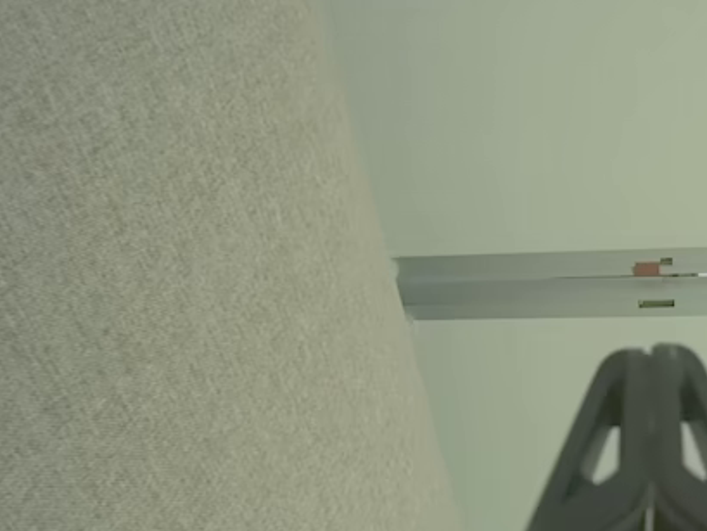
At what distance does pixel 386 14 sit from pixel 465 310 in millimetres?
273

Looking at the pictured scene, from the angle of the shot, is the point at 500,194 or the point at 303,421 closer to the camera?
the point at 303,421

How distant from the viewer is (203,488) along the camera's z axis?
26.9cm

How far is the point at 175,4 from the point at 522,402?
2.110 feet

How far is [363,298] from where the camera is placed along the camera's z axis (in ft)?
1.297

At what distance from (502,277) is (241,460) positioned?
526mm

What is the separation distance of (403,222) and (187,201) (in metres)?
0.529

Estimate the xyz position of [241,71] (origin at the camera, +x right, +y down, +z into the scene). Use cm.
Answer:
(-3.4, -6.4, 30.9)

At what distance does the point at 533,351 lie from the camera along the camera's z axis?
2.660 feet

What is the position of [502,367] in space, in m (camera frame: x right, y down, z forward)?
(0.143, 0.100, 0.832)

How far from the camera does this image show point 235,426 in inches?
11.30

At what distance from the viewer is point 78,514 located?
22.5 cm

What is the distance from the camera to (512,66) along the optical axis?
2.259 ft

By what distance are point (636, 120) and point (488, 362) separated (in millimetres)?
289

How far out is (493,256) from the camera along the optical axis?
0.780 metres

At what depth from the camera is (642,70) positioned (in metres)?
0.647

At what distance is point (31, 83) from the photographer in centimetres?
22.1

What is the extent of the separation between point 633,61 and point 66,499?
0.555m

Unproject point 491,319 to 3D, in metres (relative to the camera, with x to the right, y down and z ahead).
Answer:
(0.129, 0.050, 0.806)
